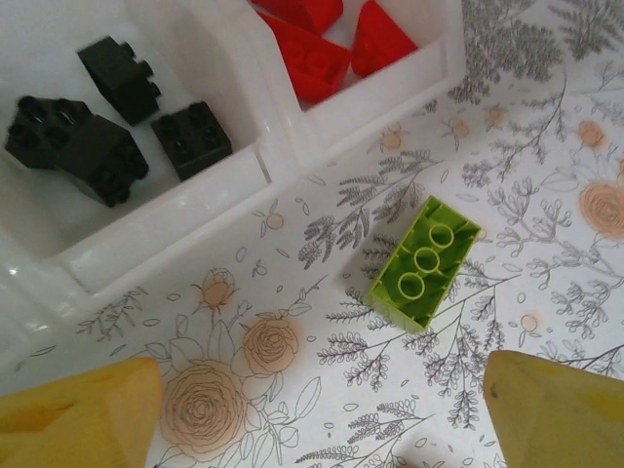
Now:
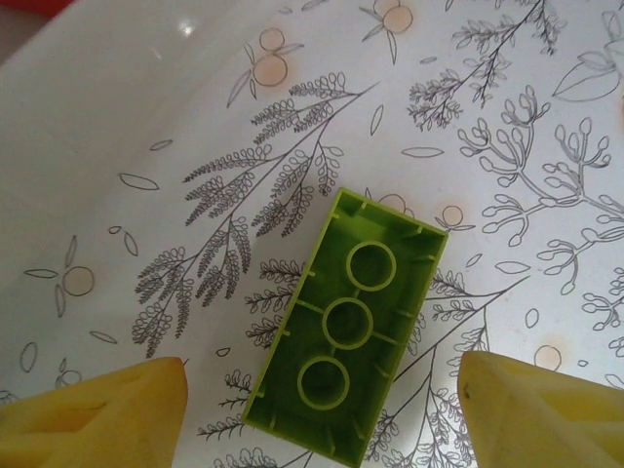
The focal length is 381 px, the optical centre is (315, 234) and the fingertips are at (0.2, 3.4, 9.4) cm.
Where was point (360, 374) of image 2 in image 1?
[428, 288]
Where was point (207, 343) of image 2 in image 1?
[338, 269]
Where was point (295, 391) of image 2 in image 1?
[397, 286]
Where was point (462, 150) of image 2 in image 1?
[488, 201]
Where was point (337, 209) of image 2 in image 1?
[428, 204]
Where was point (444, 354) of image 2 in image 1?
[469, 306]
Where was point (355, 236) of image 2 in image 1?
[434, 220]
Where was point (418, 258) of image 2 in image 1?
[463, 241]
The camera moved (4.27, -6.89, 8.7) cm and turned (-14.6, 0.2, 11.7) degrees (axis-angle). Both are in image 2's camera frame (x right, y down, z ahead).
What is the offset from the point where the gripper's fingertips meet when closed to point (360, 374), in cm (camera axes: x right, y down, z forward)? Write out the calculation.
In image 1: (428, 288)
Lens distortion: small
With the camera's turn undone = (428, 288) rotated by (14.6, -0.2, -11.7) degrees = (426, 167)
Parallax in y = 167 − 374 = -207 px
Pixels from centre = 167 − 234 = -67 px
Depth = (focal length × move down − pixels from centre × move ahead) ÷ parallax = (381 × (-6.89) − (-67) × 8.7) ÷ (-207) = (-2625.09 − (-582.9)) ÷ (-207) = -2042.19 ÷ (-207) = 9.9 cm
Right of the camera = (x − centre x) × depth ÷ focal length = (360 − 315) × 9.9 ÷ 381 = 1.2 cm
Down from the camera = (y − centre y) × depth ÷ focal length = (374 − 234) × 9.9 ÷ 381 = 3.6 cm
From the fingertips = (right, down, depth) − fingertips = (1.2, 3.6, 9.9) − (0.2, 3.4, 9.4) = (1.0, 0.2, 0.5) cm
If I closed now, would that point be between the fingertips? yes
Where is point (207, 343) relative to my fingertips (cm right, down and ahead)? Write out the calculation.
In image 1: (338, 269)
Lens distortion: small
With the camera's turn undone = (338, 269) rotated by (14.6, -0.2, -11.7) degrees = (334, 167)
Parallax in y = 167 − 343 = -176 px
Pixels from centre = 167 − 234 = -67 px
Depth = (focal length × move down − pixels from centre × move ahead) ÷ parallax = (381 × (-6.89) − (-67) × 8.7) ÷ (-176) = (-2625.09 − (-582.9)) ÷ (-176) = -2042.19 ÷ (-176) = 11.6 cm
Right of the camera = (x − centre x) × depth ÷ focal length = (207 − 315) × 11.6 ÷ 381 = -3.3 cm
Down from the camera = (y − centre y) × depth ÷ focal length = (343 − 234) × 11.6 ÷ 381 = 3.3 cm
From the fingertips = (right, down, depth) − fingertips = (-3.3, 3.3, 11.6) − (0.2, 3.4, 9.4) = (-3.5, -0.1, 2.2) cm
If I closed now, would that point be between the fingertips? no
